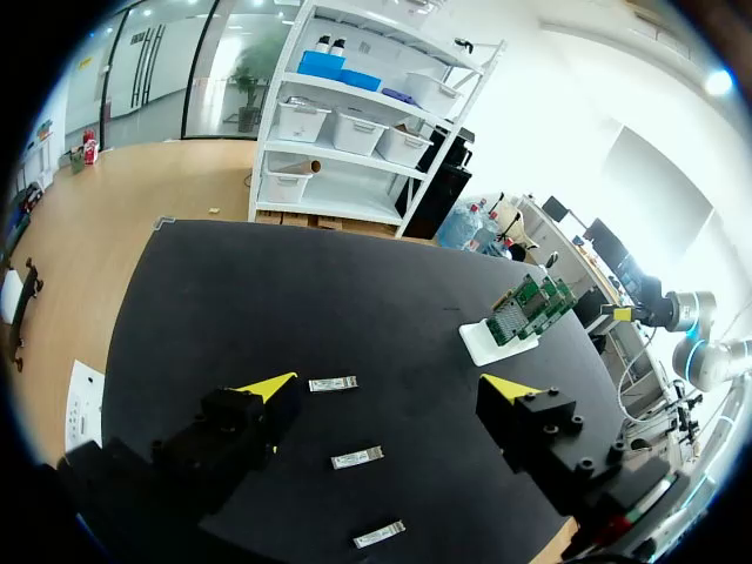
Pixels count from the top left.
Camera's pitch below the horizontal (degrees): 42
